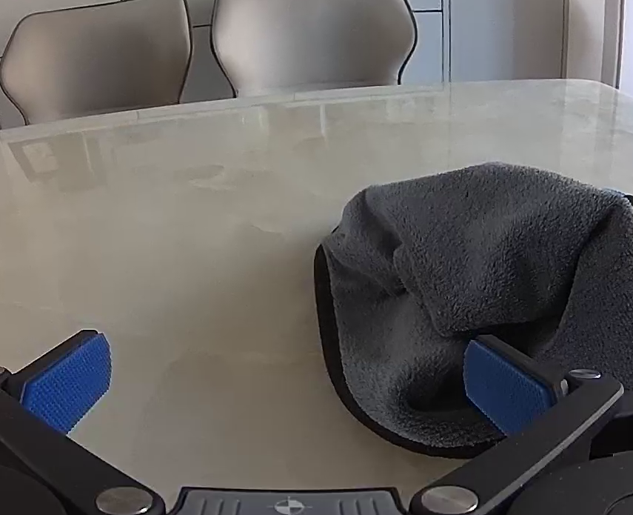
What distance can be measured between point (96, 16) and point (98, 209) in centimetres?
90.5

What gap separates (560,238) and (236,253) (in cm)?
20.9

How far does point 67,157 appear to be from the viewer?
0.531m

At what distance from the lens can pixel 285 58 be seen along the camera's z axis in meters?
1.184

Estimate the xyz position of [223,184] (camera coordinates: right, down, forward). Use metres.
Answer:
(-0.076, -0.060, 0.448)

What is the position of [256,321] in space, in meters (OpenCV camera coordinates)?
(-0.031, 0.034, 0.286)

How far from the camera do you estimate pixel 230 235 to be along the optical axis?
1.217 ft

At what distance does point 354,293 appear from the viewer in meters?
0.295

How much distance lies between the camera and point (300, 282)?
318mm

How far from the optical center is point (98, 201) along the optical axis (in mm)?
429

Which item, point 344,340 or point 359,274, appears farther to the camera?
point 359,274

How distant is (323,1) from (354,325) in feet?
3.556

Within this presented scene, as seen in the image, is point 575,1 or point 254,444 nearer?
point 254,444

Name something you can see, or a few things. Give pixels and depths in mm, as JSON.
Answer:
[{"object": "marble table", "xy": [135, 241], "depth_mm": 369}]

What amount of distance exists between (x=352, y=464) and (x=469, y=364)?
0.081 meters

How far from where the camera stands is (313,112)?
1.994ft

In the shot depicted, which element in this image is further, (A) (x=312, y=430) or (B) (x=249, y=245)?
(B) (x=249, y=245)

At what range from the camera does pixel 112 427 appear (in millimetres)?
222
